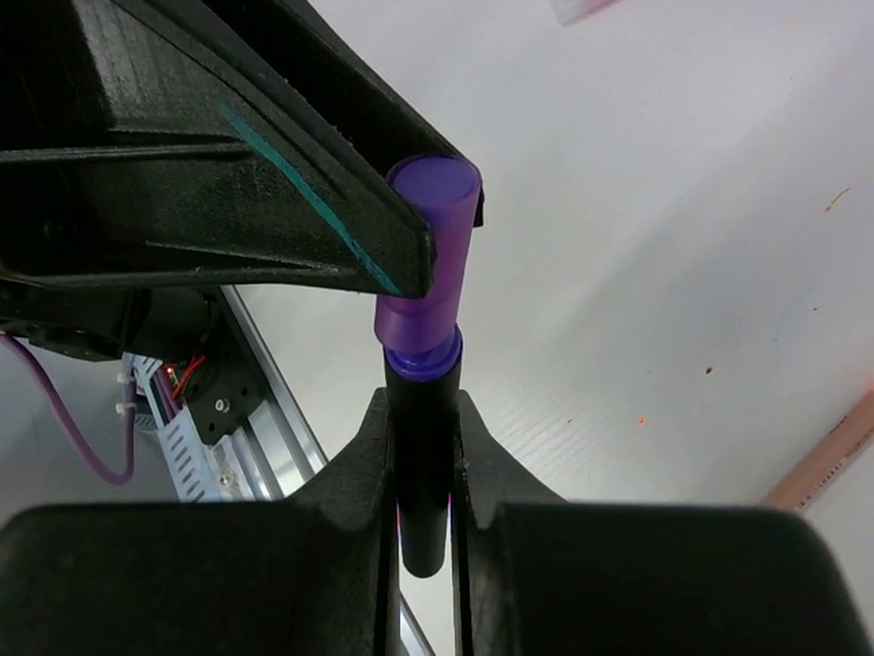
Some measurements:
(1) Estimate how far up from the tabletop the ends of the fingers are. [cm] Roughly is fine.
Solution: Roughly 15 cm
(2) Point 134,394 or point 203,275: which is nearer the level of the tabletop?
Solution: Point 134,394
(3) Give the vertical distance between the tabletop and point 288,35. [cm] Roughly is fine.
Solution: Roughly 23 cm
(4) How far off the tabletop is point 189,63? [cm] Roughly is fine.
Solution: Roughly 24 cm
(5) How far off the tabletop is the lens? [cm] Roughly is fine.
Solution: Roughly 28 cm
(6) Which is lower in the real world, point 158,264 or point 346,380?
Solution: Point 346,380
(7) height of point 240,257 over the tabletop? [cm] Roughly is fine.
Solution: Roughly 22 cm
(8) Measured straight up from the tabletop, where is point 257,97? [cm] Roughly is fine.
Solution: Roughly 24 cm
